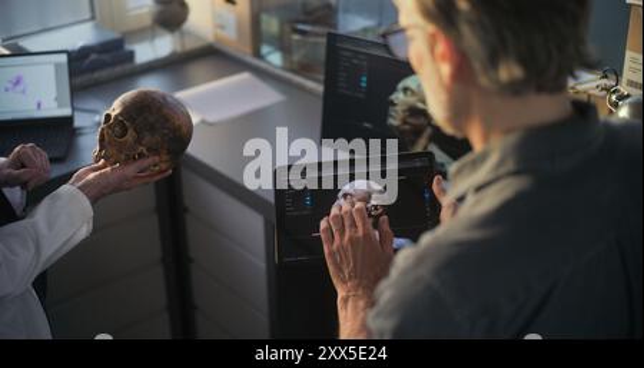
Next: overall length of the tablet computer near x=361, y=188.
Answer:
Roughly 0.26 metres.
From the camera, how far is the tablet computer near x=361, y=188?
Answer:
Roughly 2.35 metres.
